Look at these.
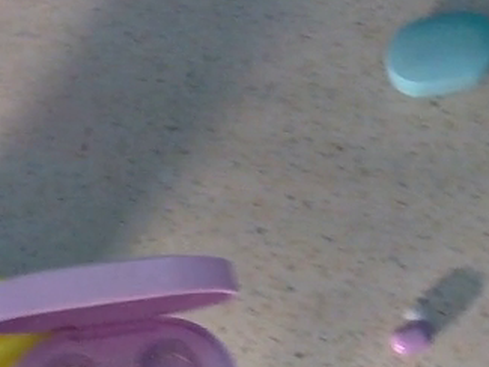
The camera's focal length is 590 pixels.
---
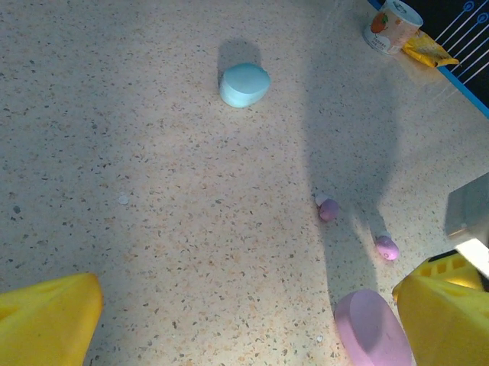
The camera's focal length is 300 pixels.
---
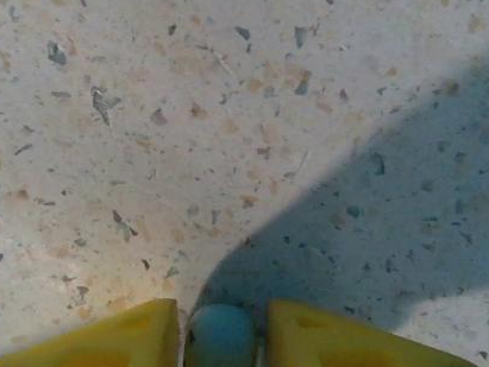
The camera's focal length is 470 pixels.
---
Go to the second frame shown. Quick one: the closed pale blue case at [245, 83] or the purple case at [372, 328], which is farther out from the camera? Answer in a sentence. The closed pale blue case is deeper.
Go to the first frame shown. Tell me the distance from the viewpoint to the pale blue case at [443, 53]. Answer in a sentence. I'd say 323 mm.
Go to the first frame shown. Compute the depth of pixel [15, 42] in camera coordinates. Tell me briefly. Close to 441 mm.
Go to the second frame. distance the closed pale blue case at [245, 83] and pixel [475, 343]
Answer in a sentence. It comes to 276 mm.
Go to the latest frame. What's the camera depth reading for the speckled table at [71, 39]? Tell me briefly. About 79 mm from the camera.
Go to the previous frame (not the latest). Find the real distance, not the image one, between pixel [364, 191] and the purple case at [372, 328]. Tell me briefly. Best guess: 146 mm.
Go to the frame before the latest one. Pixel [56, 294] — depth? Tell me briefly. About 79 mm from the camera.
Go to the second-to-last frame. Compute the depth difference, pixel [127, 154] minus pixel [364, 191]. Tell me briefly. Estimated -76 mm.
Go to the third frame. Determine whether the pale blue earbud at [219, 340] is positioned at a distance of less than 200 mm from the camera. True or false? True.
